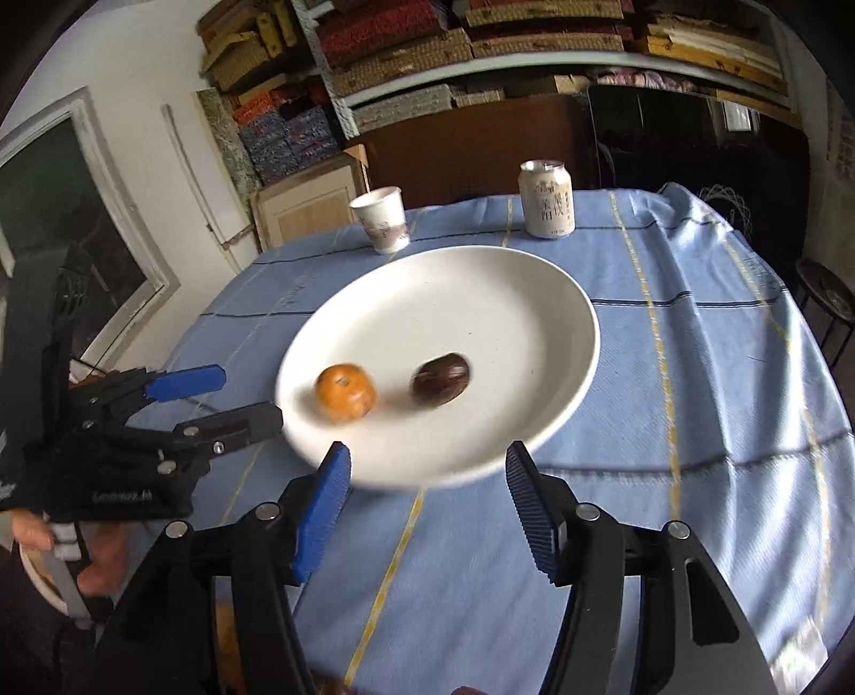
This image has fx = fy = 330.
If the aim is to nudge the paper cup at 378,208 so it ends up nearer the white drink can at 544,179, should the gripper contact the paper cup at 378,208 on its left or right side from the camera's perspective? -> left
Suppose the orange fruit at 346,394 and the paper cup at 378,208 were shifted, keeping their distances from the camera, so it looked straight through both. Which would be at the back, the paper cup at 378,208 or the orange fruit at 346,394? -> the paper cup
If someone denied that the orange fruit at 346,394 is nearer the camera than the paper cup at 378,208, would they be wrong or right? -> wrong
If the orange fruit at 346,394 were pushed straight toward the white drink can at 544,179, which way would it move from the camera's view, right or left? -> right
